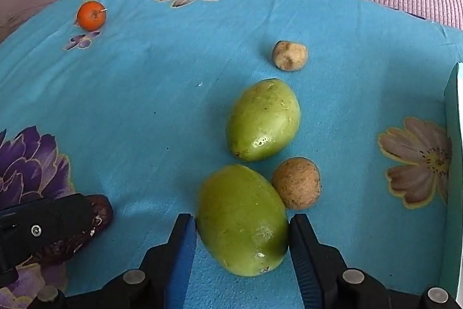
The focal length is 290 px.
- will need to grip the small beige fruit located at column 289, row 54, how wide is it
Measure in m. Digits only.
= 0.027
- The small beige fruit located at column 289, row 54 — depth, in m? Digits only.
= 0.198
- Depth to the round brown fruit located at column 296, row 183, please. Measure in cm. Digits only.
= 13.0
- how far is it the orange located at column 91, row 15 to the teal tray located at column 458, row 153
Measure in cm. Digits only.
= 35.6
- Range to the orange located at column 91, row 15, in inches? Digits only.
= 10.9
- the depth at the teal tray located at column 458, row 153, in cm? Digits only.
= 12.0
